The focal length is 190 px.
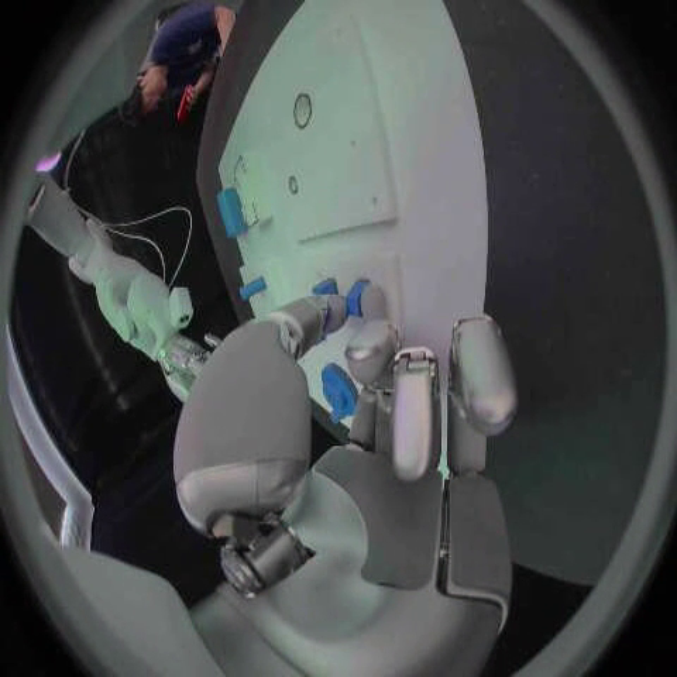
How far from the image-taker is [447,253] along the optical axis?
0.091 m

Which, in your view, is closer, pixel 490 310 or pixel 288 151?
pixel 490 310

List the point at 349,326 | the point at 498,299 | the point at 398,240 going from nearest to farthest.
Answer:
1. the point at 498,299
2. the point at 398,240
3. the point at 349,326

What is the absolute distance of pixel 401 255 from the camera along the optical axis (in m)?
0.113

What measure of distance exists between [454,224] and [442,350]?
0.065 metres

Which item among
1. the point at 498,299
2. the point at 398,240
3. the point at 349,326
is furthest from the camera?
the point at 349,326

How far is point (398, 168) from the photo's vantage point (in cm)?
8.8

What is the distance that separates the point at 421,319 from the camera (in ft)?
0.400

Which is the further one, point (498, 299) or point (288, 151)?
point (288, 151)

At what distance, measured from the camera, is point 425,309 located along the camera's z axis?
0.381 ft

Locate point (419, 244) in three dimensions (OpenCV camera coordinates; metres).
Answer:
(0.046, -0.044, 0.101)

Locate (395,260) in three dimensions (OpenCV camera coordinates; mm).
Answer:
(34, -39, 113)

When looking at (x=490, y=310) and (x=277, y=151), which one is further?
(x=277, y=151)

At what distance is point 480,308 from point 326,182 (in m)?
0.118

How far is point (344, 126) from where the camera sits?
90 mm

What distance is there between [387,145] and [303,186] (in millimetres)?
76

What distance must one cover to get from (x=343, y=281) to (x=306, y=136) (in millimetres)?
96

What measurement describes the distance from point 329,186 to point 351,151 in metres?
0.028

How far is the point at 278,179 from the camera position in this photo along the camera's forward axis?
153 mm

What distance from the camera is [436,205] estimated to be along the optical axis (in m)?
0.084

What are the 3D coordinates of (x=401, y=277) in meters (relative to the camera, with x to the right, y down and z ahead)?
(0.039, -0.032, 0.118)

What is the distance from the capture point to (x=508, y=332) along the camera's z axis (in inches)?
3.18
